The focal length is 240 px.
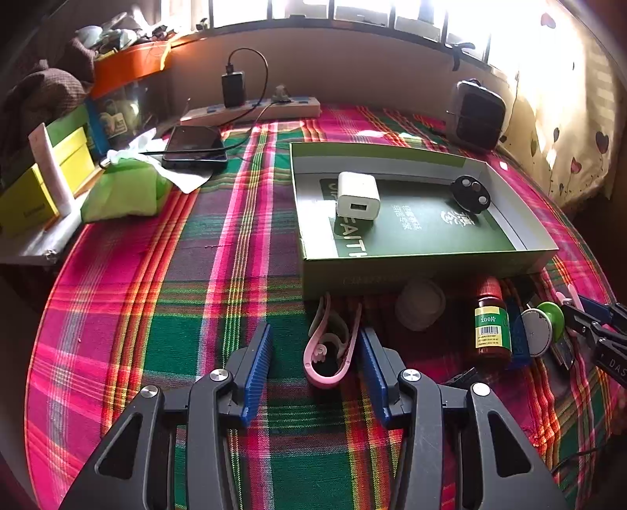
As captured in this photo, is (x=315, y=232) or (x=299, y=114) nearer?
(x=315, y=232)

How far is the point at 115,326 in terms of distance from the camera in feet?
0.39

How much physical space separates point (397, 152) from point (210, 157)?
196mm

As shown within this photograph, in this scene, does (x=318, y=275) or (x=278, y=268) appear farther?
(x=278, y=268)

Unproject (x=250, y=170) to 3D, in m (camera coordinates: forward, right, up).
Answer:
(0.230, -0.065, 0.100)

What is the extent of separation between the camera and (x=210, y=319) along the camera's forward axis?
0.425 feet

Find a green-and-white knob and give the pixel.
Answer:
(542, 327)

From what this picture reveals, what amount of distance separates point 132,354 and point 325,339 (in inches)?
4.65

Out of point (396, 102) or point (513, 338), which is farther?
point (396, 102)

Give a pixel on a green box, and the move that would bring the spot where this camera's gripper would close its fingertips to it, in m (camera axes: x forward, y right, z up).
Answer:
[426, 270], offset (-0.004, 0.065, 0.033)

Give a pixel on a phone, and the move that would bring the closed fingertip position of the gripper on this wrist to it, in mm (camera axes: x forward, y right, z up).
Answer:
(194,147), offset (104, -139, 175)

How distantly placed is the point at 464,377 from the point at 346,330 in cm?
6.5

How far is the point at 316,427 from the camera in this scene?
0.315ft

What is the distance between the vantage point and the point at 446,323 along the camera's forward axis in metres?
0.13

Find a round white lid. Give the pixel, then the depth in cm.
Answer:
(419, 308), 11.9 cm

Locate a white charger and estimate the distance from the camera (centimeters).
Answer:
(357, 195), 17.1 centimeters

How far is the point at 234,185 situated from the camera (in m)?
0.21

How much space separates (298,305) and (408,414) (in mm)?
88

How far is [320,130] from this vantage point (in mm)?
316

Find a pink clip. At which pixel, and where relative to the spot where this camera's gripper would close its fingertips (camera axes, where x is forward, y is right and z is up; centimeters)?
[331, 346], offset (-0.9, 1.0, -0.7)

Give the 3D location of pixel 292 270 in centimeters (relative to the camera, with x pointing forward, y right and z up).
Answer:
(15.3, -1.3, -0.2)

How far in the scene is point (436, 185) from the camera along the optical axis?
0.23 metres

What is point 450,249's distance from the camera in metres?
0.17
